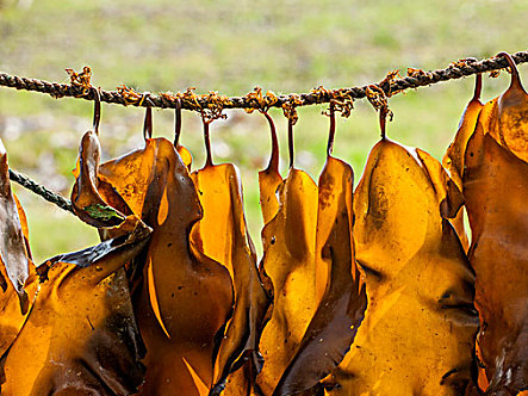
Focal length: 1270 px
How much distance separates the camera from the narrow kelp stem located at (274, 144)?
Somewhere near 1.6 metres.
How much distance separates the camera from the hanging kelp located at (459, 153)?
Somewhere near 1.6 metres.
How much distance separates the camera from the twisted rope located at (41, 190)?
Somewhere near 1.9 metres.
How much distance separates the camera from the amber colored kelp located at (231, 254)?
Somewhere near 1.6 metres.
